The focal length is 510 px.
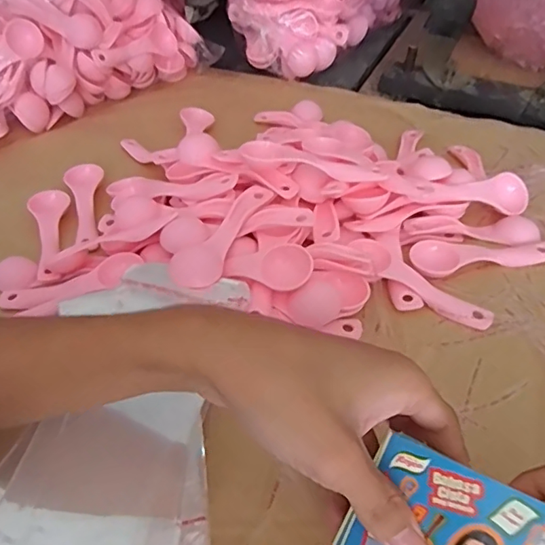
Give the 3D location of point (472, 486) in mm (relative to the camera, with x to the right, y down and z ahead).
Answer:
(82, 89, 209)

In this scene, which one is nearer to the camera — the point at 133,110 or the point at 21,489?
the point at 21,489

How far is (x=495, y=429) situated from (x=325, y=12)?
505 millimetres

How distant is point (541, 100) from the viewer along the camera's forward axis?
1.931 ft

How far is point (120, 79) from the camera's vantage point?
23.48 inches

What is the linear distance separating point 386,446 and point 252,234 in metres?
0.197

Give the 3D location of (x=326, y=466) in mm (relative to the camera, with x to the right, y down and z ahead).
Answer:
(21, 76, 192)

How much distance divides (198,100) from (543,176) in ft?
1.194

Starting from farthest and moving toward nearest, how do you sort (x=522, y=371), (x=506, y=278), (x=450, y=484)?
(x=506, y=278)
(x=522, y=371)
(x=450, y=484)

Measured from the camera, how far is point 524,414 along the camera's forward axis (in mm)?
313

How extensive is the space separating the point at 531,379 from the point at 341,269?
0.139 metres

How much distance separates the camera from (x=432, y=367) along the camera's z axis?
0.338 metres

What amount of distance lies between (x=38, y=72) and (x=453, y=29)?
0.455m

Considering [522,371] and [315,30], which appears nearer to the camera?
[522,371]

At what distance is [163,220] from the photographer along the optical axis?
37.4cm

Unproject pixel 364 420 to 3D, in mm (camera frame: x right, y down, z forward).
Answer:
(38, 62, 210)

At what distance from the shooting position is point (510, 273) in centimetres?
40.3

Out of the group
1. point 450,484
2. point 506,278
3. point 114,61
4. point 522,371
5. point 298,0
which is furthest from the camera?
point 298,0

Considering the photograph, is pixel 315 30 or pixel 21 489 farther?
pixel 315 30

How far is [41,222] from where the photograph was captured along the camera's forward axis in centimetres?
42.2

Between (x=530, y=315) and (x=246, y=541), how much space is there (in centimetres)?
25.2

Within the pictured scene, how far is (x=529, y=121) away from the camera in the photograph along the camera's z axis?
58.9cm

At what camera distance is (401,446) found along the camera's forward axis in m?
0.220
